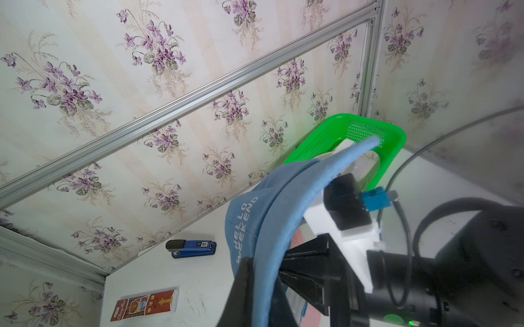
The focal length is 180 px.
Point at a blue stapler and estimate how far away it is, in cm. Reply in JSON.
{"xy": [182, 249], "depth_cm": 57.5}
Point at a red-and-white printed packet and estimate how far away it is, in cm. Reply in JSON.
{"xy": [159, 302], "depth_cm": 51.7}
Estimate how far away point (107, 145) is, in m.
0.436
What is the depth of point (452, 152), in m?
0.628
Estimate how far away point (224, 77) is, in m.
0.493
